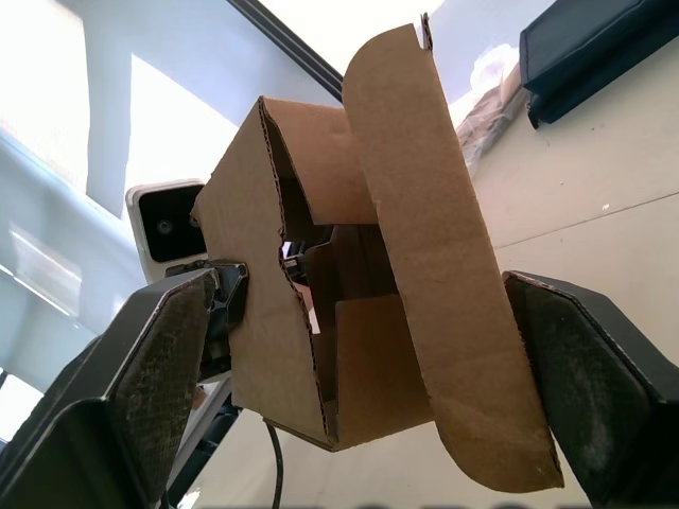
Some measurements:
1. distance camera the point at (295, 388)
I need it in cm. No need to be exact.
11 centimetres
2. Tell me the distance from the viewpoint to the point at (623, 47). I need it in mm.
395 millimetres
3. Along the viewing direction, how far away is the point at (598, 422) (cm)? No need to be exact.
7 centimetres
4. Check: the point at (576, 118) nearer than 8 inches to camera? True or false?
False
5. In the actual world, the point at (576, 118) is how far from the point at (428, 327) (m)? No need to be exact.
0.43 metres
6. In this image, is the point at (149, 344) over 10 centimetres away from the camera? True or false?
False
